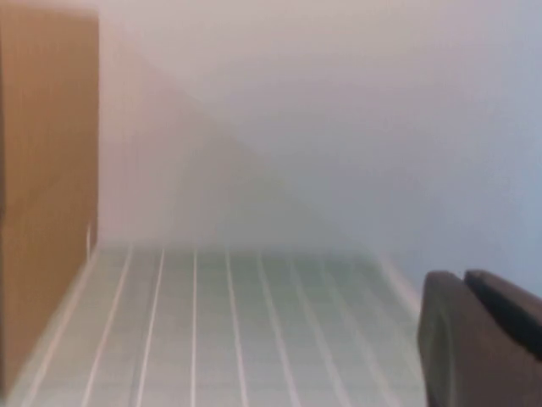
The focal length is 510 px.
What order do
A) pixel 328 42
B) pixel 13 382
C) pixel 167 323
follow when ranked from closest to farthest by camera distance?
pixel 13 382 → pixel 167 323 → pixel 328 42

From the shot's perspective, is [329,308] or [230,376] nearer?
[230,376]

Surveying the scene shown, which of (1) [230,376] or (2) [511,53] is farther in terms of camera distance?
(2) [511,53]

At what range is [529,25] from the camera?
0.754 metres

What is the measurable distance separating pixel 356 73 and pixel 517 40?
0.244m

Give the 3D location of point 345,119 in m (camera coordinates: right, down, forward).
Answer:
(0.121, -0.135, 0.764)

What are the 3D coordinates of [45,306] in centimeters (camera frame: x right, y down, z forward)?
(-22.8, 10.2, 53.8)

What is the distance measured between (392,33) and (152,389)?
568mm

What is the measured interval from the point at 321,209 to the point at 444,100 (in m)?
0.245

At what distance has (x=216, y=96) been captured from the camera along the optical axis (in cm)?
73.7

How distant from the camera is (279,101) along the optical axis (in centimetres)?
74.7

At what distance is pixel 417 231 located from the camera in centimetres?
82.8

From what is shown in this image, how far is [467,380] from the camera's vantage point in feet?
0.234

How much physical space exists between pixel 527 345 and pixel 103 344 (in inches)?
20.14

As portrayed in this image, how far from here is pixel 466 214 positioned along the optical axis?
32.64 inches

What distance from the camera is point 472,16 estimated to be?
74.0cm

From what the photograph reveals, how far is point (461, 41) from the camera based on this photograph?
74.9 centimetres

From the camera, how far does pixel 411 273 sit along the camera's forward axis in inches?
31.52

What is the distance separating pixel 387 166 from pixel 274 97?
0.205 m

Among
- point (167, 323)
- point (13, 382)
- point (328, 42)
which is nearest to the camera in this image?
point (13, 382)

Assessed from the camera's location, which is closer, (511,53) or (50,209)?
(50,209)

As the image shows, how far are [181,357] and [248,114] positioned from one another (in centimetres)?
37.0

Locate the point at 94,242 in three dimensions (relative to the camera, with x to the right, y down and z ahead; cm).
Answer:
(-24.8, 4.9, 75.2)
